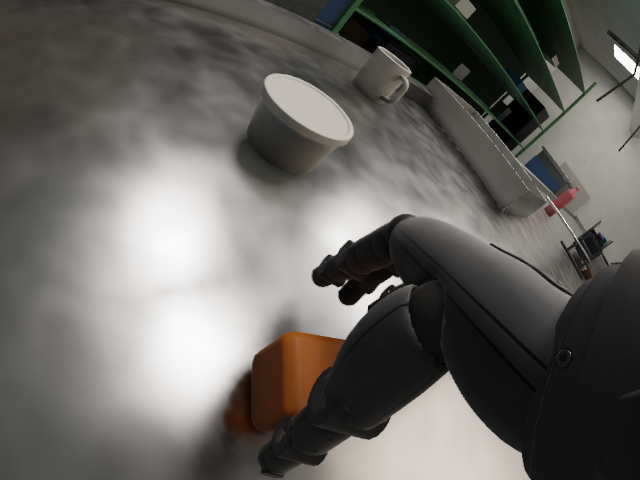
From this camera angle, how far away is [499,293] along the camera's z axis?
64 mm

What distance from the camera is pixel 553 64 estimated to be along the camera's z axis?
3790 millimetres

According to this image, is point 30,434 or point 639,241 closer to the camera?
point 30,434

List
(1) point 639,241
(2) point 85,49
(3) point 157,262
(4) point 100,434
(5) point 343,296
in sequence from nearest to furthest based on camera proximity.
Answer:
(4) point 100,434 < (3) point 157,262 < (5) point 343,296 < (2) point 85,49 < (1) point 639,241

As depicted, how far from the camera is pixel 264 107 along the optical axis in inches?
10.84

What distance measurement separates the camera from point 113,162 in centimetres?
20.1

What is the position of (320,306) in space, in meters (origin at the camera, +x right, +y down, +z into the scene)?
(0.000, 0.050, 0.241)

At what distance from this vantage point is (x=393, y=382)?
8.3 cm

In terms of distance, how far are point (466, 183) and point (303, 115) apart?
561 mm

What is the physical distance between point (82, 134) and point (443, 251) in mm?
259

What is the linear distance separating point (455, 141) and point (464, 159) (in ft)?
0.216

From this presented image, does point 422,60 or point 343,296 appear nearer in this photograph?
point 343,296

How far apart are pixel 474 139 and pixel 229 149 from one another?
78.8 cm

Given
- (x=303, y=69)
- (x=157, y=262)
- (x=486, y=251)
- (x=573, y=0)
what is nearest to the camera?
(x=486, y=251)

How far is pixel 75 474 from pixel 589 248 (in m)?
2.214

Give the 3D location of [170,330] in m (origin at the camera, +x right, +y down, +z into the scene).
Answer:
(-0.085, 0.051, 0.165)

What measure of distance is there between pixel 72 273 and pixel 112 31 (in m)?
0.334

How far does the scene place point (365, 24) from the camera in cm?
360.2

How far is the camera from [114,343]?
141 mm

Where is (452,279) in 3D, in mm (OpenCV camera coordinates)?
(34, 10, 79)

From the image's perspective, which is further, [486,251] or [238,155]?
[238,155]

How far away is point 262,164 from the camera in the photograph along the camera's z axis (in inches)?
11.79

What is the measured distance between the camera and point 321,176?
346 mm
